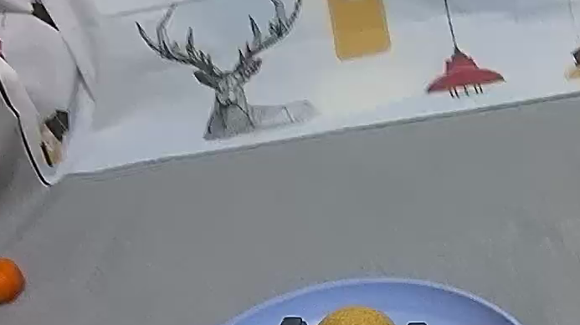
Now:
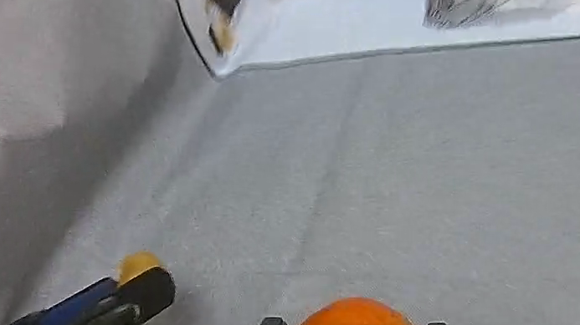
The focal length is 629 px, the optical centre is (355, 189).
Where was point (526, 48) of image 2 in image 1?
[275, 147]
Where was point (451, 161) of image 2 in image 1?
[205, 219]
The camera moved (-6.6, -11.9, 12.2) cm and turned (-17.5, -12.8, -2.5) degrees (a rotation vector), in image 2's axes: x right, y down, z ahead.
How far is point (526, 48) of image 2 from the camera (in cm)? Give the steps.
Same point in image 1: (275, 147)
Lens distortion: too large to triangulate
Depth by eye ~ 44.6 cm
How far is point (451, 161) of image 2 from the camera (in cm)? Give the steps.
Same point in image 1: (205, 219)
Lens distortion: small
Without the rotation = (205, 219) rotated by (17.5, 12.8, 2.5) degrees = (350, 21)
Parallax in y = 21 - 161 = -140 px
Pixels from centre = 21 - 189 = -168 px
Depth = (focal length * move down - pixels from centre * move ahead) / parallax = (629 * (-11.9) - (-168) * 12.2) / (-140) = (-7485.1 - (-2049.6)) / (-140) = -5435.5 / (-140) = 38.8 cm
